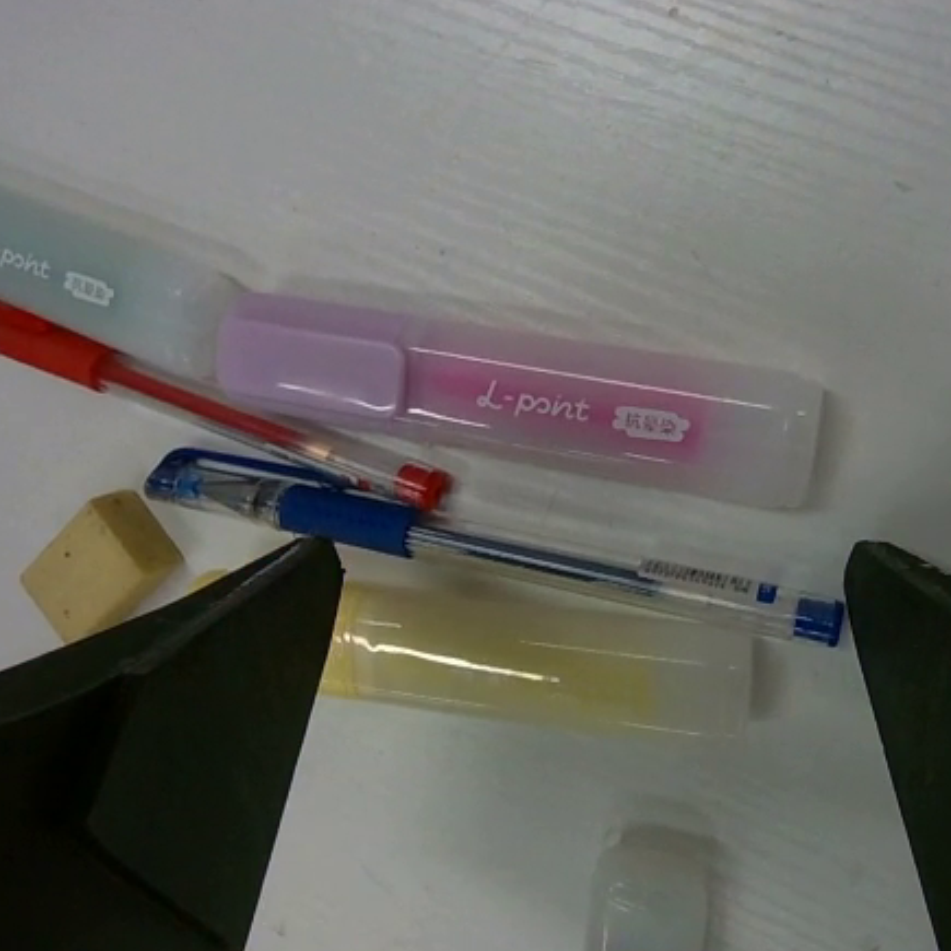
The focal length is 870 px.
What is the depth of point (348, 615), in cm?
17.0
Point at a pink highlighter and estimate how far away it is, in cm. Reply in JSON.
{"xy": [530, 403], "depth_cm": 15.2}
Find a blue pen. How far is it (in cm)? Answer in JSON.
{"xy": [488, 547], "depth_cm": 17.0}
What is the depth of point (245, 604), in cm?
11.3
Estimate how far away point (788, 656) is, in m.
0.16
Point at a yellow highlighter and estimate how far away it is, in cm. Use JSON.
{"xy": [530, 661], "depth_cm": 16.2}
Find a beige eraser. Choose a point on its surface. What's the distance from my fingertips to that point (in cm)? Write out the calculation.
Where the fingertips would meet: at (587, 558), depth ~ 14.9 cm
Beige eraser: at (97, 558), depth ~ 19.0 cm
Forward = object depth - fingertip depth = 19.0 - 14.9 = 4.1 cm
Right of the fingertips ~ -10.9 cm
Down from the fingertips ~ 0.6 cm
Total distance = sqrt(forward**2 + right**2 + down**2) = sqrt(4.1**2 + (-10.9)**2 + 0.6**2) = 11.7 cm
